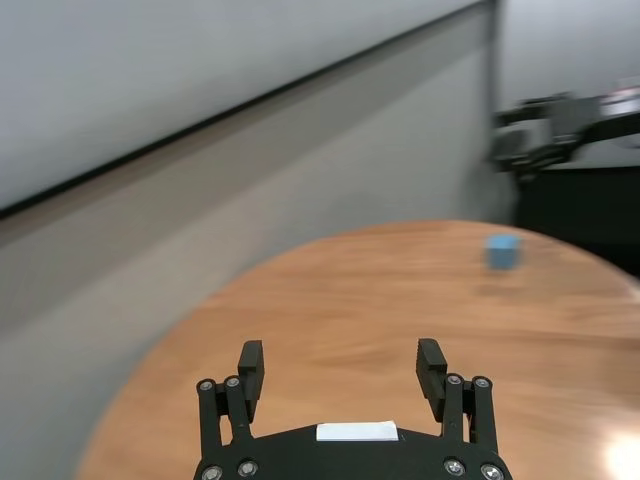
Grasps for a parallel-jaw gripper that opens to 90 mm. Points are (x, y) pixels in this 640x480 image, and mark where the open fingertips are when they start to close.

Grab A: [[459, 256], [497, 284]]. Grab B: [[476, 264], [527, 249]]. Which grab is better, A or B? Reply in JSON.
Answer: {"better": "B", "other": "misses"}

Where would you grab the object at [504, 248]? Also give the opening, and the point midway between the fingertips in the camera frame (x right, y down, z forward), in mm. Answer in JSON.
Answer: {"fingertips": [[481, 257], [527, 259]], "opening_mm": 51, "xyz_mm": [225, 17, 467]}

